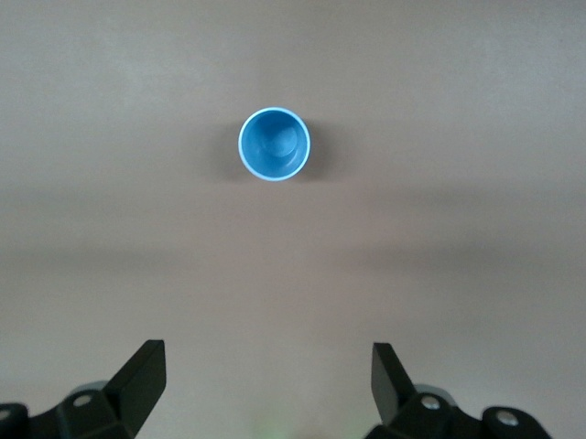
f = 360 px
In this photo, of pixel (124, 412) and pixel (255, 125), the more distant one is pixel (255, 125).
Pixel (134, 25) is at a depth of 17.5in.
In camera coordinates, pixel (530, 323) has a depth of 21.3in.
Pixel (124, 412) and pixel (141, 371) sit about 0.6in from each other.
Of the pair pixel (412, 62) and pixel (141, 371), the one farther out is pixel (412, 62).
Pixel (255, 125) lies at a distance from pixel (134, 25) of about 8.1in.
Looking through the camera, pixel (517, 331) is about 21.5in away.
